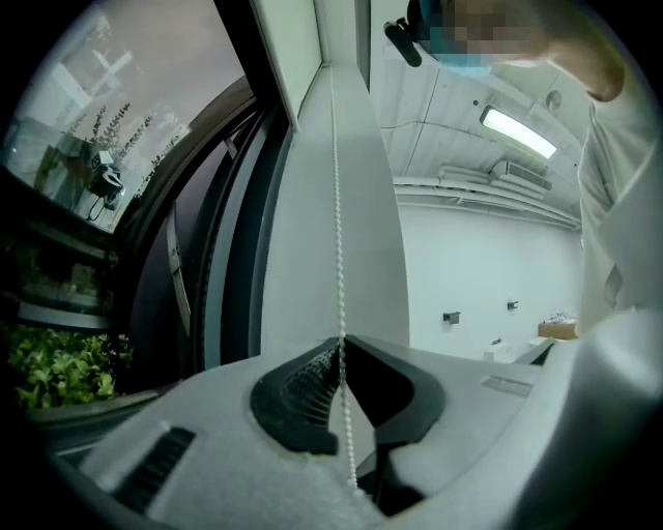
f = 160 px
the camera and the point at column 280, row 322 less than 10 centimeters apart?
Nope
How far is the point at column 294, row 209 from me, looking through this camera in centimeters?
27.4
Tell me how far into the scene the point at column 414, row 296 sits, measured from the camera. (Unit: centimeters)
161.3
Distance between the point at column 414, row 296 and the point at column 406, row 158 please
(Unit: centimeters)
160.4
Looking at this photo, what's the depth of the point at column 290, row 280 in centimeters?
24.2
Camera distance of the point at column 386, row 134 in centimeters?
127.2
